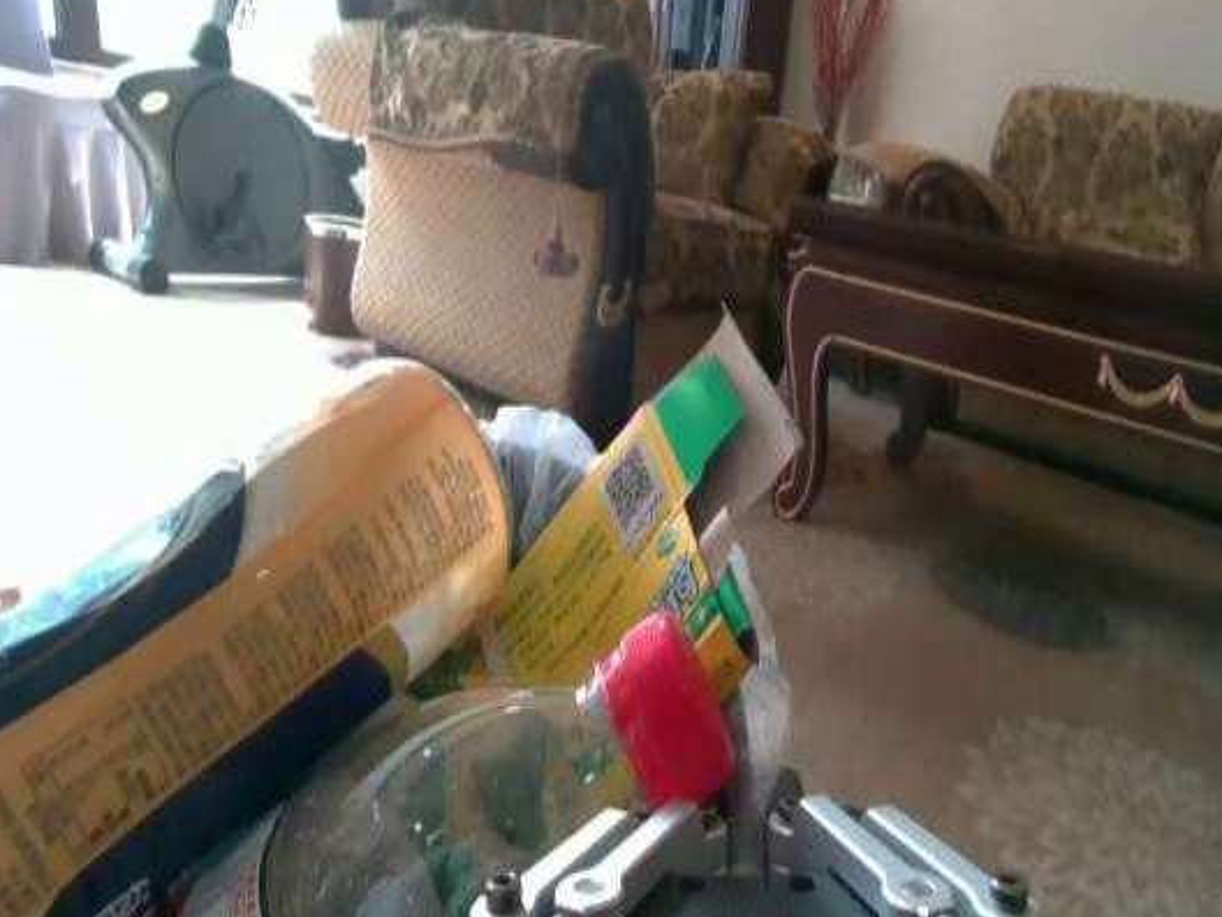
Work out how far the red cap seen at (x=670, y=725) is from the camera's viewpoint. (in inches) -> Somewhere near 6.4 in.
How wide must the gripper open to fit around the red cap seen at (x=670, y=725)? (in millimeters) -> About 21 mm, judging by the image.
